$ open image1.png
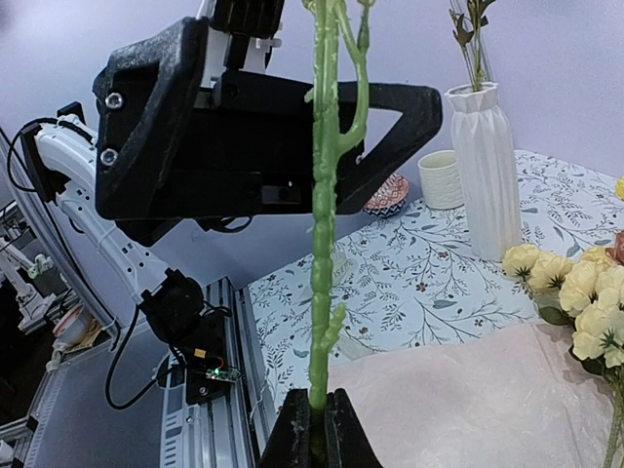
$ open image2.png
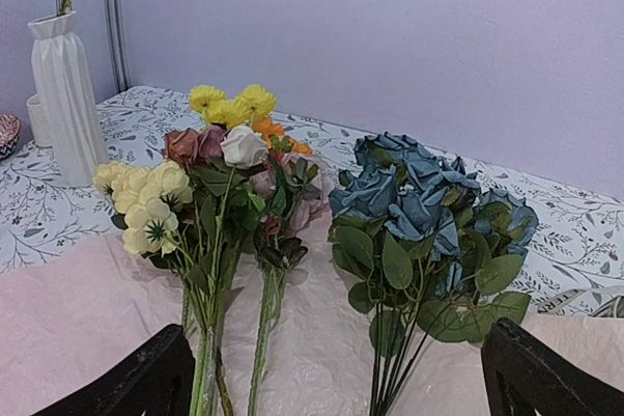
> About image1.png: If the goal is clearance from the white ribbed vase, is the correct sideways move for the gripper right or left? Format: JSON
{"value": "left"}
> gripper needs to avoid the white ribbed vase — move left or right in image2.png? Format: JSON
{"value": "right"}
